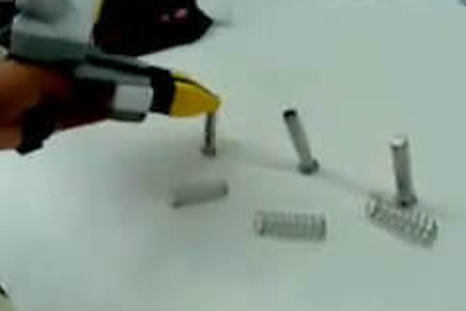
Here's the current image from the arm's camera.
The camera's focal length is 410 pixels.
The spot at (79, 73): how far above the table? approx. 5.6 in
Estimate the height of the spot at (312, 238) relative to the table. approx. 0.0 in
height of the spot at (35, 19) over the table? approx. 7.7 in
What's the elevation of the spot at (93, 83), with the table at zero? approx. 5.1 in
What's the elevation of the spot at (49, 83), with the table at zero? approx. 5.8 in
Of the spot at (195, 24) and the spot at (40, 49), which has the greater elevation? the spot at (40, 49)
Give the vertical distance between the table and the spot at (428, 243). approx. 0.0 in
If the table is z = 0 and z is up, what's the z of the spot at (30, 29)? approx. 7.5 in
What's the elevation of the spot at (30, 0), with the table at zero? approx. 8.3 in
